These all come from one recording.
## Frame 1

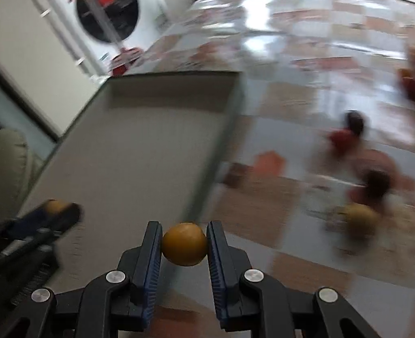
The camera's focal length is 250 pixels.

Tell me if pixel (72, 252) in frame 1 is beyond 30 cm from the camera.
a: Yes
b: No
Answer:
b
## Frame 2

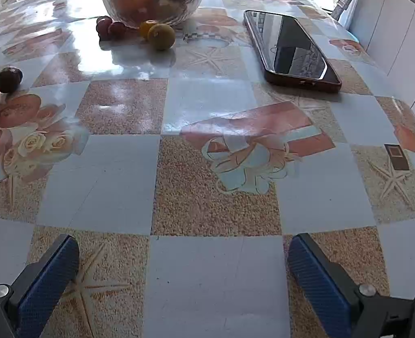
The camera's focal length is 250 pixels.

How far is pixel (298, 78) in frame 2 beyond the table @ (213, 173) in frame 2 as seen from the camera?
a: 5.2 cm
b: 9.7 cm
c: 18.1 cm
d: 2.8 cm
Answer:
a
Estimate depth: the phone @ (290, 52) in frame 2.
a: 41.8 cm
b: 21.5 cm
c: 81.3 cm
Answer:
b
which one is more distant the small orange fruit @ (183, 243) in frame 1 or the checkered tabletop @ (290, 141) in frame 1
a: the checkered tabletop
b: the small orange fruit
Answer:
a
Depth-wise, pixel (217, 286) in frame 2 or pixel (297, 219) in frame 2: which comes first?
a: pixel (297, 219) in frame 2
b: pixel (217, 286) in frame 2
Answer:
b
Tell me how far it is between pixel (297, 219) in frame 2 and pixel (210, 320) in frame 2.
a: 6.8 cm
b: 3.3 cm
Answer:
a
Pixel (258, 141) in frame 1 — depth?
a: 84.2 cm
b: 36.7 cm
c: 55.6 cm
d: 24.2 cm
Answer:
d
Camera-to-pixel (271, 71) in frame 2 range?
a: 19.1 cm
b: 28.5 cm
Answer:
a
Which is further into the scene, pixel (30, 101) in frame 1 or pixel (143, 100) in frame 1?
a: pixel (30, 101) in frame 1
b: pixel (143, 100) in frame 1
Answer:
a
